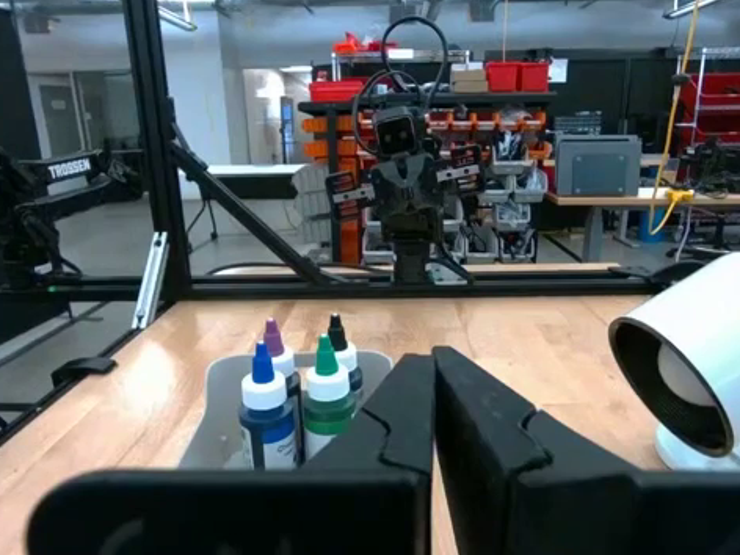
Prompt: Is the spot at pixel (629, 353) nearer to the camera than the spot at pixel (119, 74), or the other way round?
Response: That's the spot at pixel (629, 353).

Prompt: Is the spot at pixel (165, 405) nearer to the camera than the spot at pixel (273, 113), or the other way round?
Response: That's the spot at pixel (165, 405).

Prompt: Is the spot at pixel (491, 317) nearer to the camera than the spot at pixel (297, 27), or the other way round?
Response: That's the spot at pixel (491, 317).

Prompt: How far back from the lens is the spot at pixel (645, 38)? Roughly is fine.
Response: 4.1 m from the camera.

Prompt: What's the 3D distance the spot at pixel (491, 317) to the spot at pixel (297, 27)? Roughly is fine.
Response: They're about 4.5 m apart.

